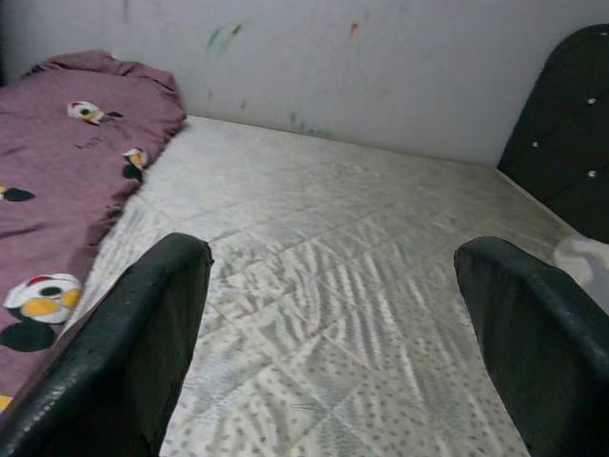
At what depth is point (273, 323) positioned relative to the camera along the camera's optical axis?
58.4 cm

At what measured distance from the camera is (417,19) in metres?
1.250

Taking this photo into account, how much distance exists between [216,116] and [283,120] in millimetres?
237

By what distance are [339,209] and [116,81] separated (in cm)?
80.5

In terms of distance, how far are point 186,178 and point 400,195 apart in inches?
22.71

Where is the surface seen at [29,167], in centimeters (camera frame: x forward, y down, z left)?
(79.8, -11.8, 56.6)

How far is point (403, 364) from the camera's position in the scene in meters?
0.565

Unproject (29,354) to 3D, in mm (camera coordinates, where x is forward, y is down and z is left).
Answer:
(451, 151, 320)

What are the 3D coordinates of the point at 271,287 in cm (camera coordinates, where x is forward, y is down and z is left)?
(65.4, 10.6, 5.5)

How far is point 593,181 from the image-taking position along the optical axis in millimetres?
1104

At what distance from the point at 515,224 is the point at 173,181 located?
0.922 metres

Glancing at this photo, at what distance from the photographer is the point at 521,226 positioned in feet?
3.550

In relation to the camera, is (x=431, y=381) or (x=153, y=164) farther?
(x=153, y=164)

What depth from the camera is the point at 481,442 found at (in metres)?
0.481

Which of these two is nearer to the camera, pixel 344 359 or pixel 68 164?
pixel 344 359

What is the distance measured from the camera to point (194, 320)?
3.62 inches

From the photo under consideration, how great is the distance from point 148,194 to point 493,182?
1.120 meters

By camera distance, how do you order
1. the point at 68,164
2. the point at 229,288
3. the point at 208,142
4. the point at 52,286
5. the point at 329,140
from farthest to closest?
1. the point at 329,140
2. the point at 208,142
3. the point at 68,164
4. the point at 229,288
5. the point at 52,286

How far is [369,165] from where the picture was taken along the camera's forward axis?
1248mm

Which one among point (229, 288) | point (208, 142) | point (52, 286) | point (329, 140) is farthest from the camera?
point (329, 140)

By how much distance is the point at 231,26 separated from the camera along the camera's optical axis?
4.079 ft

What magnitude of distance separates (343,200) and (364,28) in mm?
643

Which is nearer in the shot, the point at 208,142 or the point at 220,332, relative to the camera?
the point at 220,332
